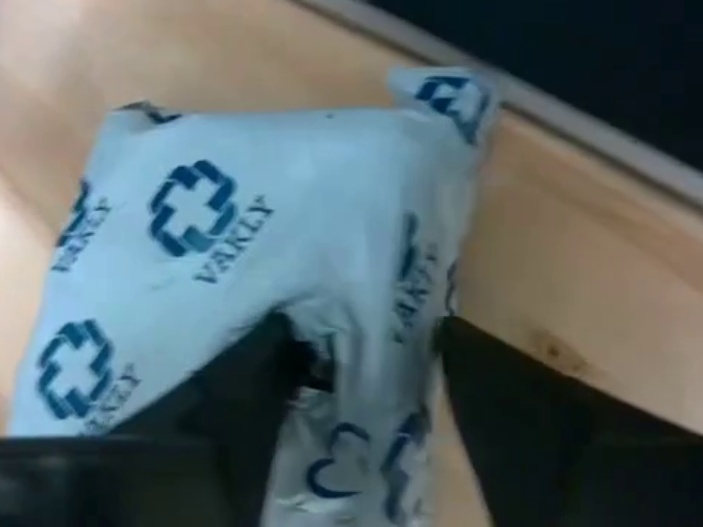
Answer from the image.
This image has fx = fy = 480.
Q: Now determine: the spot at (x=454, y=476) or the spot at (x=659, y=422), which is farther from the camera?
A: The spot at (x=454, y=476).
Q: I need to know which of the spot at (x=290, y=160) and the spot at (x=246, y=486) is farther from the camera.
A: The spot at (x=290, y=160).
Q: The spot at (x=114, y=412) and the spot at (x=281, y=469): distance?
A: 0.04 meters.
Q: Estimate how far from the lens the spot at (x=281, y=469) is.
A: 0.10 meters.
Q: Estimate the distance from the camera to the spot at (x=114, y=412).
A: 0.10 meters.
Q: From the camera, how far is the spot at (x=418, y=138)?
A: 0.10 meters.
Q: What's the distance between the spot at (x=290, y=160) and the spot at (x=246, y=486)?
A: 0.07 meters.
